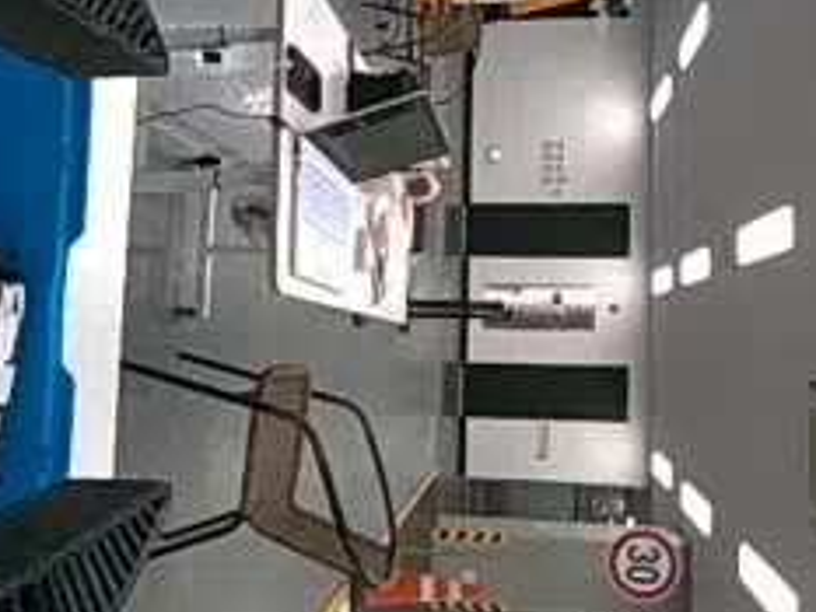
**Question:** If the image were rotated 180 degrees, which side would the round sign be on, right or left?
**Answer:** left

**Question:** Compared with panning right, does panning the camera left carry less or more chance of the round sign blocking the middle of the view?
**Answer:** less

